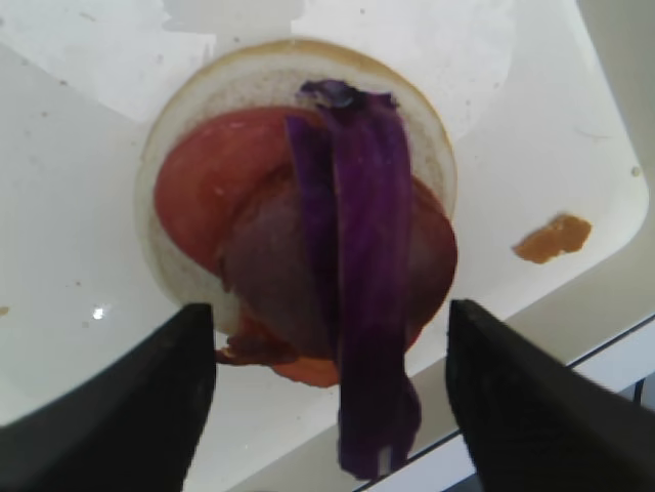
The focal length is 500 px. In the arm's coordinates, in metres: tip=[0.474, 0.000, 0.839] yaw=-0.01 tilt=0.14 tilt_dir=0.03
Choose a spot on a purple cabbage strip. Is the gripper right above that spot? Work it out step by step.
Purple cabbage strip: pixel (362, 286)
Where the gripper would land: (332, 338)
Error right in the image ≈ 0.005 m
Error up in the image ≈ 0.019 m
Image right, in the arm's axes = (cos(yaw), sin(yaw)) = (cos(-0.01), sin(-0.01)) = (1.000, -0.010)
Image up, in the arm's axes = (-sin(yaw), cos(yaw)) = (0.010, 1.000)
Move = error right × image right + error up × image up = 0.005 × (1.000, -0.010) + 0.019 × (0.010, 1.000) = (0.005, 0.019) m
Goal = tip + move = (0.474, 0.000) + (0.005, 0.019) = (0.479, 0.019) m
Length of the move = √(0.005² + 0.019²) = 0.01965 m
Lined up (within 0.02 m)? 0.01965 < 0.02, so yes
